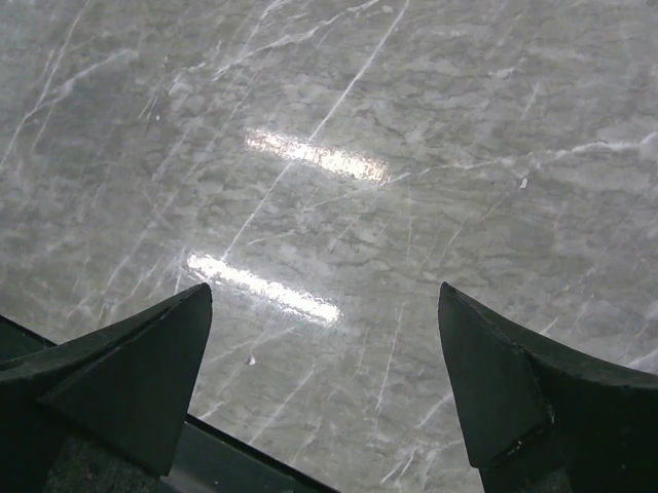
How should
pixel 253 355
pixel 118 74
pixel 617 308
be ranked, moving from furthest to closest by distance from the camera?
pixel 118 74, pixel 253 355, pixel 617 308

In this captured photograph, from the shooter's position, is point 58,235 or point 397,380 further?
point 58,235

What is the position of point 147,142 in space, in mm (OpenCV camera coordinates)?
(-183, -99, 388)

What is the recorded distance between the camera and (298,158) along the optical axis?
0.343 metres

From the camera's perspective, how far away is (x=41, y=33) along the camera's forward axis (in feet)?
1.405

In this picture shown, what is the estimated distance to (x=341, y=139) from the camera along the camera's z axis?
0.332 metres

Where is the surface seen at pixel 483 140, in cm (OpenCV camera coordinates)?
(11.0, -7.8, 30.1)

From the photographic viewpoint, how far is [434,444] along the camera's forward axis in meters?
0.310

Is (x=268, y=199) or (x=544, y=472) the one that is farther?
(x=268, y=199)

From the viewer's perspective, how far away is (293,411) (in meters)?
0.343

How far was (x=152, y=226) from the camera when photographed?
0.385 meters

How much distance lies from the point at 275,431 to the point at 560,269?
0.264 meters

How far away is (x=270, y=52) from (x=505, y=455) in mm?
352

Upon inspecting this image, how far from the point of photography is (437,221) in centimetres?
31.0

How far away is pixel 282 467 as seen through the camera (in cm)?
34.6

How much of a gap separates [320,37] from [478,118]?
0.149 metres

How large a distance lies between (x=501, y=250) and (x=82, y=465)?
0.281 metres
